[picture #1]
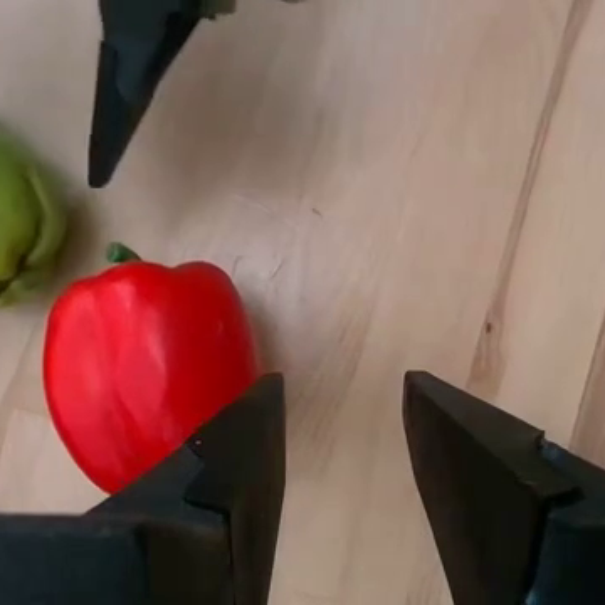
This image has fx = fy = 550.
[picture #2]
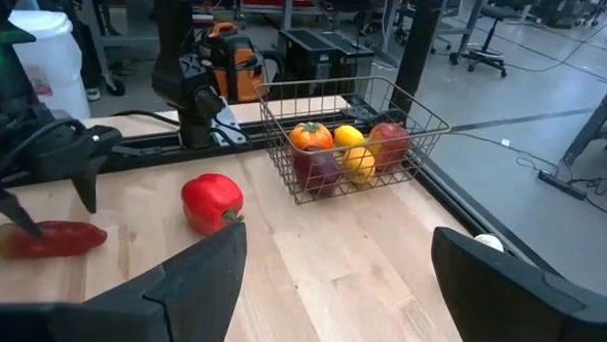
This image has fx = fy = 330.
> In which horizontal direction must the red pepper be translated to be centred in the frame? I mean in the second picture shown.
right
